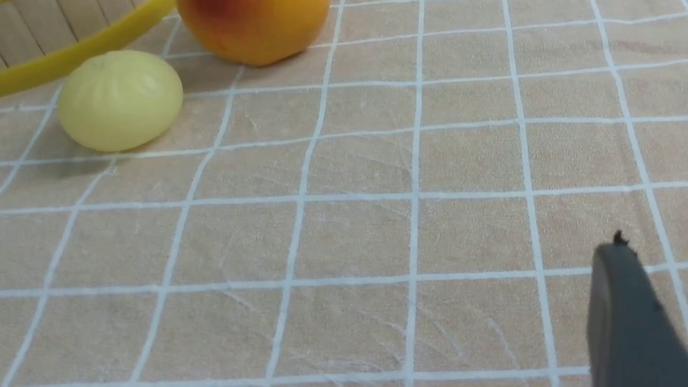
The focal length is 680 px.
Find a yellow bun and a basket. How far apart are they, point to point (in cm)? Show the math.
Yellow bun: at (120, 98), depth ≈ 30.9 cm
Basket: at (42, 4), depth ≈ 35.3 cm
Gap in the image plane ≈ 7.8 cm
Depth gap = 35.3 - 30.9 = 4.4 cm
Distance = sqrt(gap in the image plane^2 + depth gap^2) = sqrt(7.8^2 + 4.4^2) = 9.0 cm
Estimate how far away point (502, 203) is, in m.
0.28
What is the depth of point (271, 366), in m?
0.24
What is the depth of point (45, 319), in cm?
26.4
